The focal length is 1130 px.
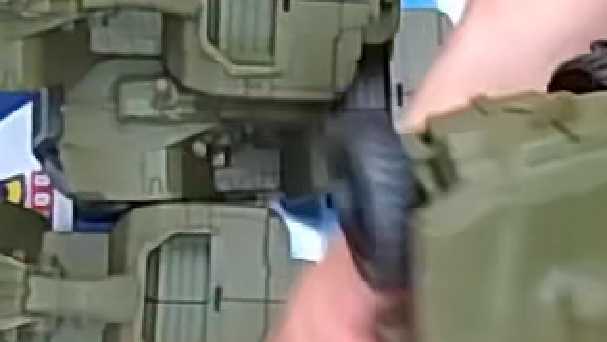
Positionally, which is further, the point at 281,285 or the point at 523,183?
the point at 281,285

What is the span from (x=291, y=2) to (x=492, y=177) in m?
0.185

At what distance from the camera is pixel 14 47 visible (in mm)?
418

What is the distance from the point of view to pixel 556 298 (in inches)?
9.84

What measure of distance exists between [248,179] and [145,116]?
0.070 meters

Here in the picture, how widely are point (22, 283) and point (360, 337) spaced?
0.209 m

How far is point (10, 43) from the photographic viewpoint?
0.418 meters

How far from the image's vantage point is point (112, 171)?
0.464 metres

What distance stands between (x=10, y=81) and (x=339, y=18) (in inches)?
4.97

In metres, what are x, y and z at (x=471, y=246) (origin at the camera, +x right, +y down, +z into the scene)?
(0.036, 0.016, 0.246)

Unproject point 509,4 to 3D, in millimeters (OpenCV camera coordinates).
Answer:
(60, -48, 323)

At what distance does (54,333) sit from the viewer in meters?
0.484

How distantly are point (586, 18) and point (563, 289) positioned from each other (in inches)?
4.08

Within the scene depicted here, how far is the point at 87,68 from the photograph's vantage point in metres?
0.465

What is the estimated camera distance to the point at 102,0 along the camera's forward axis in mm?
415

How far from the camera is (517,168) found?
0.802 ft

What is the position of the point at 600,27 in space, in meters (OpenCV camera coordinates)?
(0.086, -0.041, 0.323)

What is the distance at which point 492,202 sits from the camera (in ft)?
0.800

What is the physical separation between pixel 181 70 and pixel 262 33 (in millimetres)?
35
